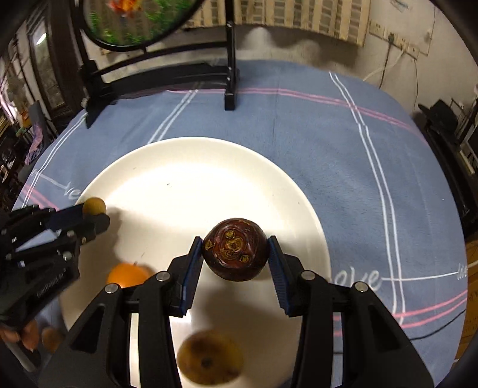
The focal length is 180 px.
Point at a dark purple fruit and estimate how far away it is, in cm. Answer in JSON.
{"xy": [235, 249], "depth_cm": 10.3}
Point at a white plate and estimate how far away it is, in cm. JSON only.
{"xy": [194, 170], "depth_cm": 18.5}
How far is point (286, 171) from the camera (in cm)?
19.4
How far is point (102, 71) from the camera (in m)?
0.259
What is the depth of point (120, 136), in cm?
24.7
